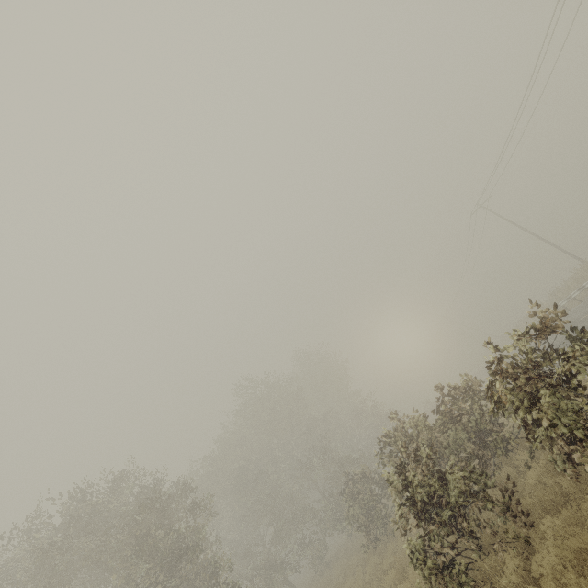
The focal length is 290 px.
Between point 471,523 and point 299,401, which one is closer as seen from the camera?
point 471,523

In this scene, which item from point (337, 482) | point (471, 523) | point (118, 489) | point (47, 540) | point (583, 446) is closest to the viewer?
point (583, 446)

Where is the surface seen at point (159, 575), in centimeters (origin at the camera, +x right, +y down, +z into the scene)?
(-568, 1188, 1241)

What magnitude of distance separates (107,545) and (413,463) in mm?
14437

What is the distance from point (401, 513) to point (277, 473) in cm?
2337

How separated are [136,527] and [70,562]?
3810mm

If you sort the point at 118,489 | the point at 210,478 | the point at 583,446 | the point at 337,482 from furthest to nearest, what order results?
1. the point at 210,478
2. the point at 337,482
3. the point at 118,489
4. the point at 583,446

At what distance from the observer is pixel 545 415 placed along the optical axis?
4875 mm

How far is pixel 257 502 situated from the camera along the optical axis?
24516 millimetres

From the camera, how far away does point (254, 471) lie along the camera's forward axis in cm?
2728

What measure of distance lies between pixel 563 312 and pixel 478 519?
4761 millimetres

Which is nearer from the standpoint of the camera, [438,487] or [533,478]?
[438,487]

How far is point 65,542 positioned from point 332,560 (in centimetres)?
2143

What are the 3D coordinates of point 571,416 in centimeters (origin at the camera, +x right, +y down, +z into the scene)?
(452, 200, 479)

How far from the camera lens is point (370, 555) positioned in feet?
47.7

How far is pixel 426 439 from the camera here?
10219 mm

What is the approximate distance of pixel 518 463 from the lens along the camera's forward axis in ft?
28.7

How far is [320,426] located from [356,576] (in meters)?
18.5

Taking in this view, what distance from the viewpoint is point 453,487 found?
656 cm

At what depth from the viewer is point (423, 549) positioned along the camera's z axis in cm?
657

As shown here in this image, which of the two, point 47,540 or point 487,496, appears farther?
point 47,540
